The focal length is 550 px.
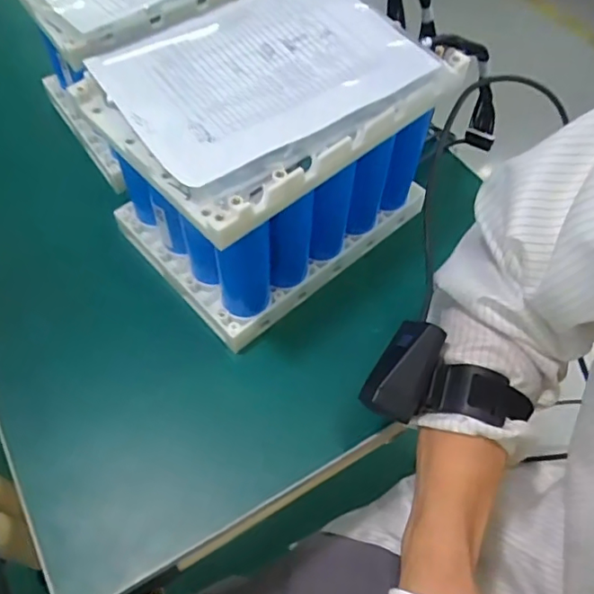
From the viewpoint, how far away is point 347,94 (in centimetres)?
38.1

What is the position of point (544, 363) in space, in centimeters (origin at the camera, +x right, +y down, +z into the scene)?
(16.9, 4.6, 38.1)

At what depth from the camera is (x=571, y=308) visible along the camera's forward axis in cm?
32.7

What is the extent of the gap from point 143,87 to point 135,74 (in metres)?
0.02

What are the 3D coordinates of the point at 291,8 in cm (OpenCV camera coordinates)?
(-0.4, -22.4, 42.4)

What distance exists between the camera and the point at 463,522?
1.105ft

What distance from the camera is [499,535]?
0.45m

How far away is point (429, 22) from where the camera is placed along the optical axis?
1.770 feet

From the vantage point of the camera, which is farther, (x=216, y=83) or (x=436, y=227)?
(x=436, y=227)

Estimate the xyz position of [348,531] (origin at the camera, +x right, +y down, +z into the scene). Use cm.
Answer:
(4.8, 22.3, 52.1)

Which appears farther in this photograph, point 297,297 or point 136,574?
point 297,297

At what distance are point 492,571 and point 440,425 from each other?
0.529 ft

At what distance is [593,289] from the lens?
0.31 m

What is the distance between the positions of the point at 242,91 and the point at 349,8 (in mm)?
121

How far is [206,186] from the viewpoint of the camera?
13.17 inches

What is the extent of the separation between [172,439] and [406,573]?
7.90 inches

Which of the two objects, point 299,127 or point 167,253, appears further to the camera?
point 167,253

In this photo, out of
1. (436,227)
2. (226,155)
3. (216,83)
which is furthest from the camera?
(436,227)

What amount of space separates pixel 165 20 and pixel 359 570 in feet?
1.63

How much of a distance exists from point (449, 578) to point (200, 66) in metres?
0.37

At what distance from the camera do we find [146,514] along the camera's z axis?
1.299 feet

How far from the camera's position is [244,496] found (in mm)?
407

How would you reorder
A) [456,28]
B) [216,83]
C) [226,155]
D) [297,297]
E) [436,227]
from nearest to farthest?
[226,155], [216,83], [297,297], [436,227], [456,28]
